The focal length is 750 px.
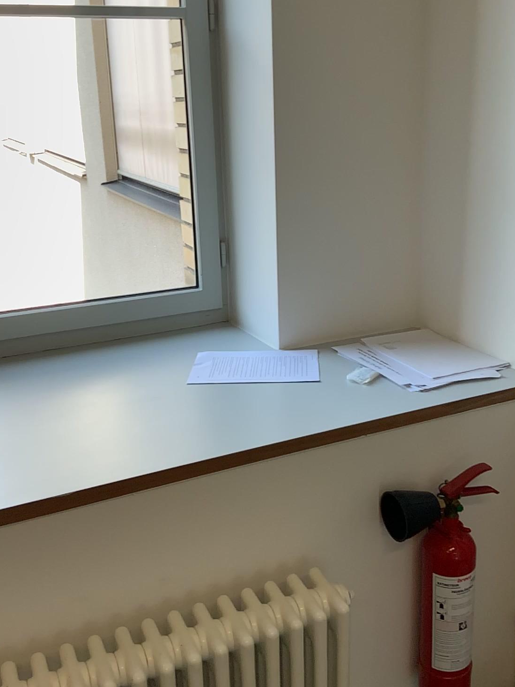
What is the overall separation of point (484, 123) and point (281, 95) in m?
0.46

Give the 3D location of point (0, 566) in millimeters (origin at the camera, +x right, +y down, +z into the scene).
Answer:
(-414, 358, 1225)

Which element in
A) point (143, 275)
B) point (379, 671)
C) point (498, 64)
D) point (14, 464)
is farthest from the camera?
point (143, 275)

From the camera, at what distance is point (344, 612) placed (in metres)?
1.42

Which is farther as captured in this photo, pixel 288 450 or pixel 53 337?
pixel 53 337

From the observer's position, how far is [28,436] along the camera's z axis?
1.42 meters

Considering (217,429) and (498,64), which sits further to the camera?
(498,64)

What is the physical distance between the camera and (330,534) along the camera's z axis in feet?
4.92

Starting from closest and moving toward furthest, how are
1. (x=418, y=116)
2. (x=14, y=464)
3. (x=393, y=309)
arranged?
(x=14, y=464), (x=418, y=116), (x=393, y=309)

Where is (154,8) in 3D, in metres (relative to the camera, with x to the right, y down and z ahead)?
(-0.25, -0.83, 1.82)

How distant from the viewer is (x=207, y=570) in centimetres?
140

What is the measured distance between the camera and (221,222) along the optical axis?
2.05 m

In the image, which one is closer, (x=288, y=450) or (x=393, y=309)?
(x=288, y=450)

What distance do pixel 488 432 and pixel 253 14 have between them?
3.51ft

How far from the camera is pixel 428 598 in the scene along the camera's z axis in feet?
5.05

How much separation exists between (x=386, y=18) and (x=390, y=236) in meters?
0.52

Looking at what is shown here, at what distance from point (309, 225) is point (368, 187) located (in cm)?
19

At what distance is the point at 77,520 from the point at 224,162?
3.53 feet

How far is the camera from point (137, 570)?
1332 millimetres

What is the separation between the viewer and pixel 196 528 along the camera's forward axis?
136 cm

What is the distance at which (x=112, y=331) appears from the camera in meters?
1.97

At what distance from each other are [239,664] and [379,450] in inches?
18.8

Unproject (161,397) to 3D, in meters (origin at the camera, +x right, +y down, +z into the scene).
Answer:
(-0.20, 0.11, 1.58)
